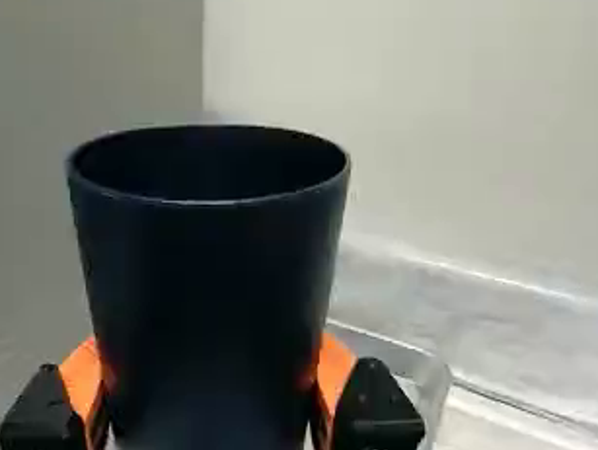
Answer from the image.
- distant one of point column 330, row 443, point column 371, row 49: point column 371, row 49
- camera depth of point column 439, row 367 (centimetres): 38.2
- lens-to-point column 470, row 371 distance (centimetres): 41.6
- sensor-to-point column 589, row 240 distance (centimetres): 38.7
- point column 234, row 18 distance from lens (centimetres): 43.6
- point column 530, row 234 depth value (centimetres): 40.0
